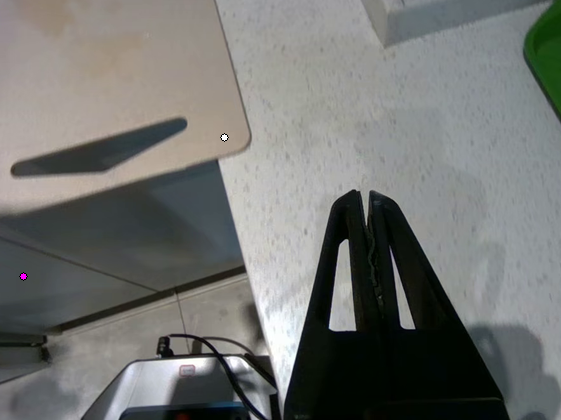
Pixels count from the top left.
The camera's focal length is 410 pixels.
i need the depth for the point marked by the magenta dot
74.4 cm.
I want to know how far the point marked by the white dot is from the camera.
36.2 cm.
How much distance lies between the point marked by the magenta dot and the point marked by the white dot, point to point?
57.3 cm.
